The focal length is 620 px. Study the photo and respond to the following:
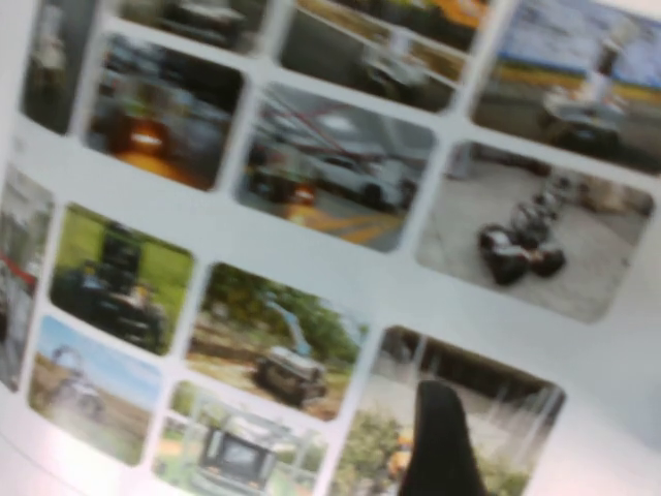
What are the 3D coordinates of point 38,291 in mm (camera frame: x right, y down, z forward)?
(-77, 8, 168)

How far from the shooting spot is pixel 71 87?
15.8 cm

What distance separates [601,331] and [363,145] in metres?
0.062

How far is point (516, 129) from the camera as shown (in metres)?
0.125

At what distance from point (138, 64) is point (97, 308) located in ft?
0.201

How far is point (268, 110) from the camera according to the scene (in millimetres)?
137

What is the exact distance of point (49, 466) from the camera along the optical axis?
0.174 metres

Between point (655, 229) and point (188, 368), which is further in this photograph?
point (188, 368)

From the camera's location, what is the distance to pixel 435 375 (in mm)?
136

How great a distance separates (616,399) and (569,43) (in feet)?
0.234

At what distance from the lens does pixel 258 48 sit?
137 mm

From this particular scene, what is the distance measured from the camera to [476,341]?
0.435 ft

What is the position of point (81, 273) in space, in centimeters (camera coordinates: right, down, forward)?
(-6.3, 0.3, 16.1)

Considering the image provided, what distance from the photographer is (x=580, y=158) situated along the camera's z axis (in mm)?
123

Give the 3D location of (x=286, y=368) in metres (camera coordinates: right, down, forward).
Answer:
(-0.010, 0.025, 0.145)

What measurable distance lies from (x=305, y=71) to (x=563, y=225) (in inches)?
2.44

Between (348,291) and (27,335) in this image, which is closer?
(348,291)

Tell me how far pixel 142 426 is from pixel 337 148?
87 mm

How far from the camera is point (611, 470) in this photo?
132 millimetres

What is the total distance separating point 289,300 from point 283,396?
0.023 metres
